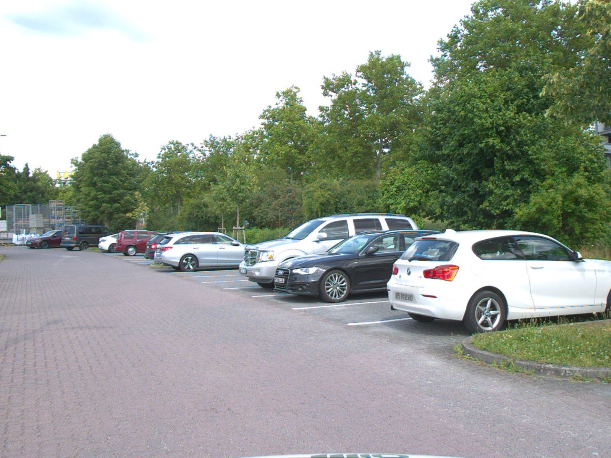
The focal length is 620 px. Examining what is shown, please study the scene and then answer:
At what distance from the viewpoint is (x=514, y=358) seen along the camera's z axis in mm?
6595

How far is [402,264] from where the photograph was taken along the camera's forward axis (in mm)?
9339

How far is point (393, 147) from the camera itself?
44.7 metres

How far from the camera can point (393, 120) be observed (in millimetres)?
41535

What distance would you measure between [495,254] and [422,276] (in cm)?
175

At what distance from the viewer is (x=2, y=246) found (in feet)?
183

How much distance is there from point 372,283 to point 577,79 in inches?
244

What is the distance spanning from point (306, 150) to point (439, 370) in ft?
166

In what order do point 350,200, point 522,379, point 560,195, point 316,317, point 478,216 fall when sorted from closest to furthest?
point 522,379 < point 316,317 < point 560,195 < point 478,216 < point 350,200

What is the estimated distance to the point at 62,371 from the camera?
7073 mm

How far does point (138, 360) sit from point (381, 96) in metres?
38.2

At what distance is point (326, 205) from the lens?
32147mm

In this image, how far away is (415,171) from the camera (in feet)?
74.2

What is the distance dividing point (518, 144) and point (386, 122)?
21651mm

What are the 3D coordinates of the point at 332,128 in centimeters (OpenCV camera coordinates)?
(192, -668, 4300)

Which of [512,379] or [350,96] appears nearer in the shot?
[512,379]

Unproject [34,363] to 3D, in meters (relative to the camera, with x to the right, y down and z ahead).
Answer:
(-3.23, 1.53, 7.50)

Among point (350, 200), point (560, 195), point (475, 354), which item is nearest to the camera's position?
point (475, 354)

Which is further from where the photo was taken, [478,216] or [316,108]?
[316,108]

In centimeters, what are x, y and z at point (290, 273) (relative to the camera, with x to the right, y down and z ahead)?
(-32, 89, 1319)

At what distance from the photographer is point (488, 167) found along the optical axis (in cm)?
2142

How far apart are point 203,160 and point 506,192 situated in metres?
55.3
